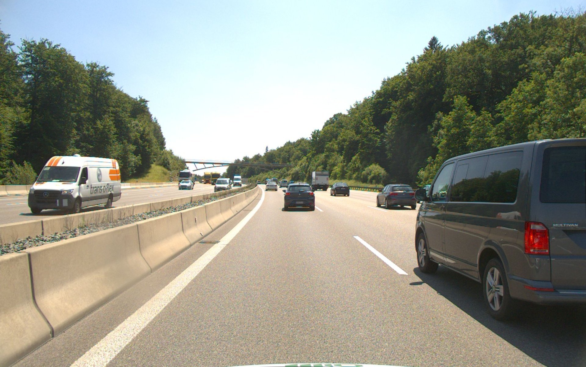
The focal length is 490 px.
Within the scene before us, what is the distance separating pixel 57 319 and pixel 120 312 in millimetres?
927

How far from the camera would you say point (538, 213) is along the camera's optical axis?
465cm

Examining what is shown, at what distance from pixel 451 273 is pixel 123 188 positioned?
24808 mm

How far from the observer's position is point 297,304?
20.5ft

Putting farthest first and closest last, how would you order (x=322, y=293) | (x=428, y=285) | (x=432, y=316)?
(x=428, y=285) → (x=322, y=293) → (x=432, y=316)

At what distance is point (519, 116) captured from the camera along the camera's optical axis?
52232 mm

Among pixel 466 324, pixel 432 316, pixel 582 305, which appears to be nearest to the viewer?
pixel 582 305

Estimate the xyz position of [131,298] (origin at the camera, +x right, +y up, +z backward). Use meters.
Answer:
(-2.24, -1.50, -6.63)

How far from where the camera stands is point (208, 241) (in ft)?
42.2

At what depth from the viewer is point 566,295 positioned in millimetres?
4335

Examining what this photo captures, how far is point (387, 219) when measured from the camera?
20.9 metres

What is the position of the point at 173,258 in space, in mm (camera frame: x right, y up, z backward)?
(-2494, -1491, -9915)

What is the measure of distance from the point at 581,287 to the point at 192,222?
1026cm

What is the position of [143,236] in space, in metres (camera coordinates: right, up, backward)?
(-2.67, -0.92, -8.55)

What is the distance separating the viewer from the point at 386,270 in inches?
349

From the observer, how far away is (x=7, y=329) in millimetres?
4214

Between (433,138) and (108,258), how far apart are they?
2786 inches

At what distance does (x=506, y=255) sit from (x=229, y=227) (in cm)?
1219

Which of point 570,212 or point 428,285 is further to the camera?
point 428,285

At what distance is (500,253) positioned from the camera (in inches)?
215

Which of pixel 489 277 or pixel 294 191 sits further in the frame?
pixel 294 191

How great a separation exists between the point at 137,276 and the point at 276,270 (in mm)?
2356

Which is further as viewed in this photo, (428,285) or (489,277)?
(428,285)
